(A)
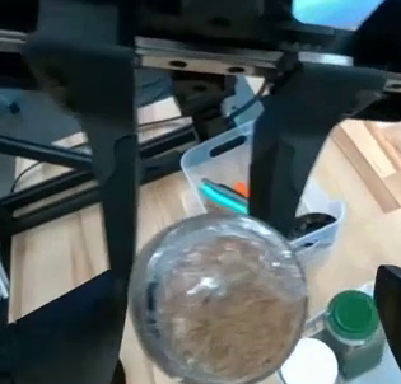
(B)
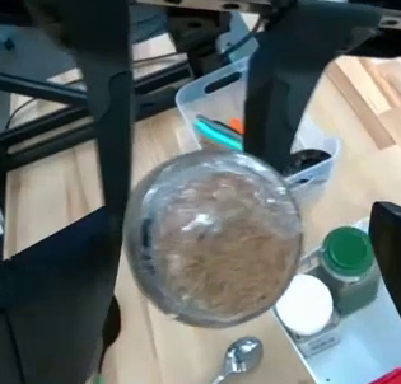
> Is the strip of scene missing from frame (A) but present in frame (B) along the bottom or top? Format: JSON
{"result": "bottom"}
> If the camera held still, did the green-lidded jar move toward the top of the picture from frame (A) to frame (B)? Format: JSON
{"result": "yes"}
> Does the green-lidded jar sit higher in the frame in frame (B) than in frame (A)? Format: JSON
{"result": "yes"}
